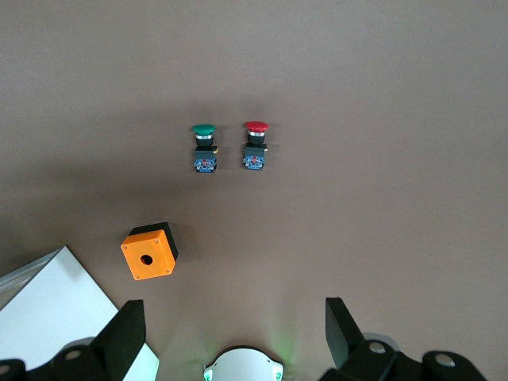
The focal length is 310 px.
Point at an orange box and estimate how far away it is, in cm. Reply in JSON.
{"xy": [151, 253], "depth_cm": 54.9}
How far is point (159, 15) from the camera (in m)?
0.47
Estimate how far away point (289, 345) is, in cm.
72.4
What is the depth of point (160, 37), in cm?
47.8
